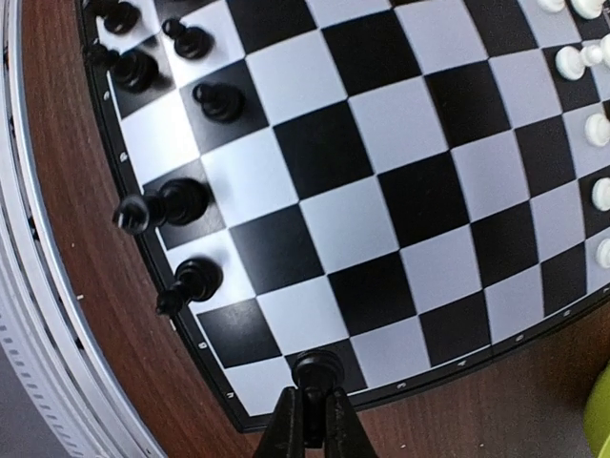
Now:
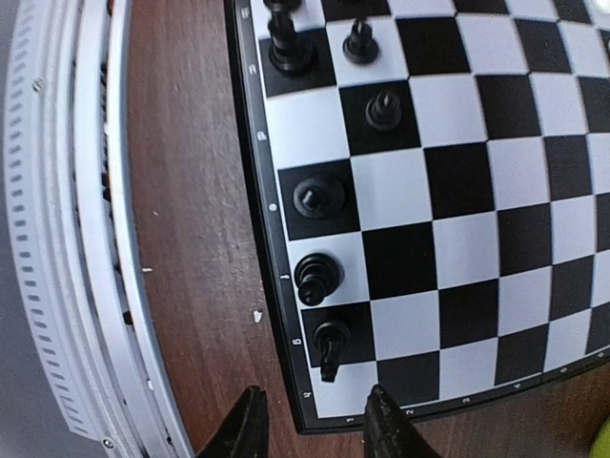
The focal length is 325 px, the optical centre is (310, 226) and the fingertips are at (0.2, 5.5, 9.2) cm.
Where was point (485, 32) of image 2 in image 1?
out of view
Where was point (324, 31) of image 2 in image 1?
[154, 39]
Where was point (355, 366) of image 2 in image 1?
[264, 364]
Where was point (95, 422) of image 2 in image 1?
[86, 444]
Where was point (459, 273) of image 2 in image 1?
[347, 252]
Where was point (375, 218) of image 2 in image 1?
[238, 212]
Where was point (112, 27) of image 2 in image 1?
[11, 81]
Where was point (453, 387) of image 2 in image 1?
[380, 374]
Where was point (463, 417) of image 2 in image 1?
[415, 398]
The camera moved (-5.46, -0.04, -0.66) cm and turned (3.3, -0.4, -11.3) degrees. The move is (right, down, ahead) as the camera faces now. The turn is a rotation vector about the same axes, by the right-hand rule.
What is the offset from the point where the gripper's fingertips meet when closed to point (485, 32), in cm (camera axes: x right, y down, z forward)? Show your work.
In image 1: out of view, so can't triangulate
Estimated depth ~ 12.0 cm
Right of the camera ~ 8.4 cm
Down from the camera ~ -9.3 cm
From the fingertips = (right, down, depth) - fingertips = (8.4, -9.3, 12.0) - (0.2, 5.5, 9.2) = (8.2, -14.8, 2.8) cm
Would the fingertips close on that exact spot? no
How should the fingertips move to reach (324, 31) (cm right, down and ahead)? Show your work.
In image 1: (154, 39)
Lens distortion: too large to triangulate
Estimated depth ~ 12.8 cm
Right of the camera ~ 0.6 cm
Down from the camera ~ -8.8 cm
From the fingertips = (right, down, depth) - fingertips = (0.6, -8.8, 12.8) - (0.2, 5.5, 9.2) = (0.4, -14.3, 3.6) cm
Would the fingertips close on that exact spot? no
